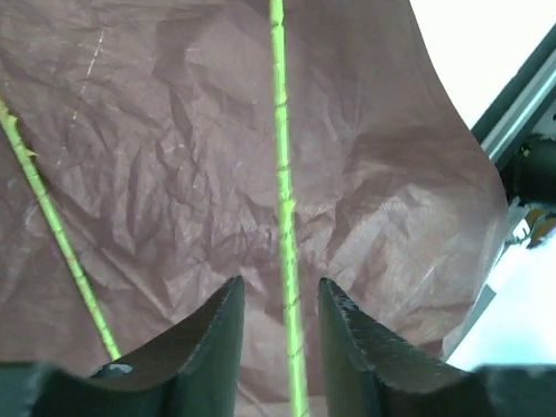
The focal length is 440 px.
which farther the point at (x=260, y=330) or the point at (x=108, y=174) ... the point at (x=260, y=330)
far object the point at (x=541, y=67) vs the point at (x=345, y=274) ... the point at (x=541, y=67)
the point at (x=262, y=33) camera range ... 270 millimetres
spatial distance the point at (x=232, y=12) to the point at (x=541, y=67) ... 286 millimetres
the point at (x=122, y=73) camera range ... 242 millimetres
